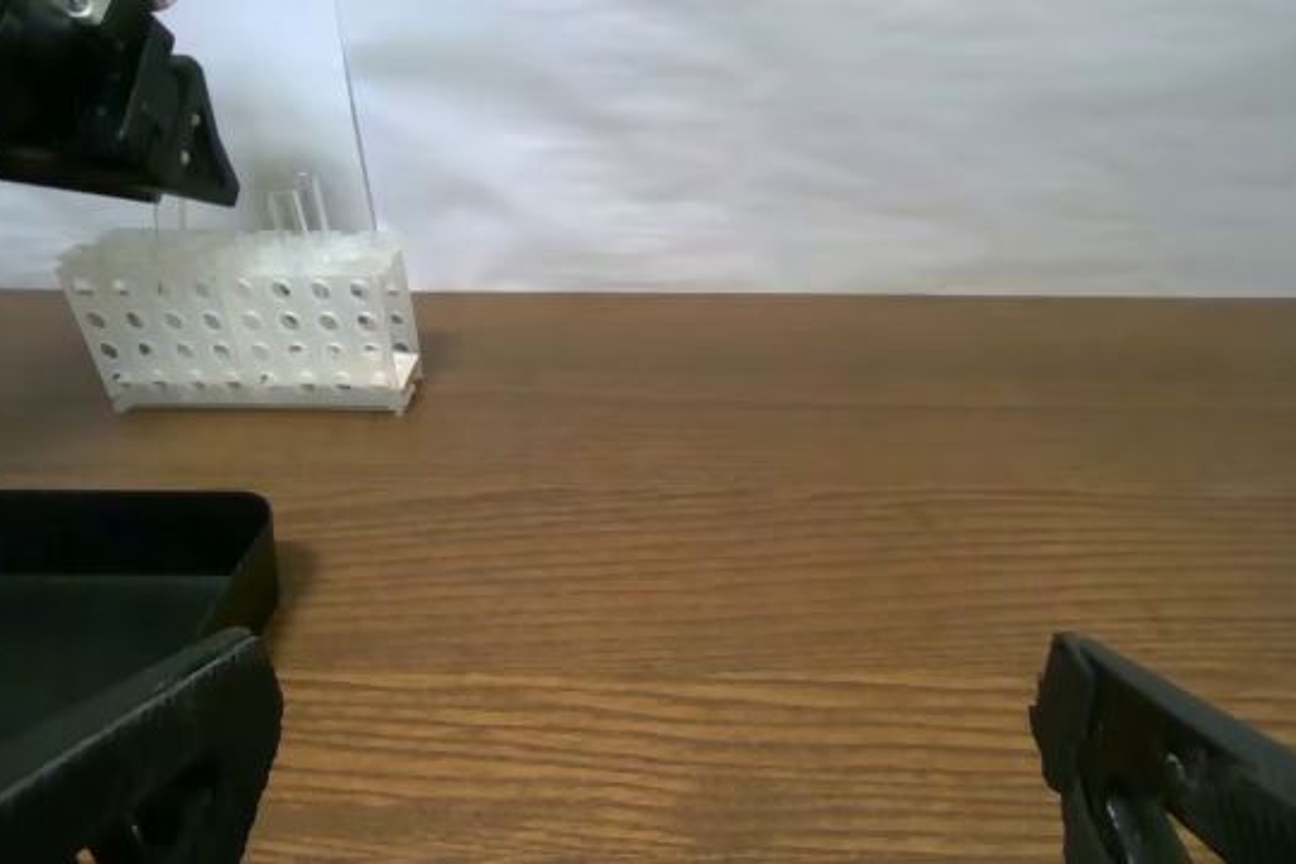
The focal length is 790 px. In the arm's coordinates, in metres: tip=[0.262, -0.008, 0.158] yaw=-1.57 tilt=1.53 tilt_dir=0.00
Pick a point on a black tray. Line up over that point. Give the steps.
Black tray: at (99, 577)
Going straight down, the gripper lands: below the picture
Offset right in the picture: about -0.250 m
Offset up in the picture: about 0.193 m
Picture right, in the arm's axes = (cos(yaw), sin(yaw)) = (cos(-1.57), sin(-1.57)) = (0.001, -1.000)
Picture up, in the arm's axes = (-sin(yaw), cos(yaw)) = (1.000, 0.001)
Move = offset right * picture right + offset up * picture up = -0.250 * (0.001, -1.000) + 0.193 * (1.000, 0.001) = (0.193, 0.250) m
Target = tip + move = (0.262, -0.008) + (0.193, 0.250) = (0.455, 0.242) m
Distance to move = sqrt(0.193^2 + 0.250^2) = 0.316 m
Lined up before moving (within 0.02 m)? 0.316 >= 0.02, so no
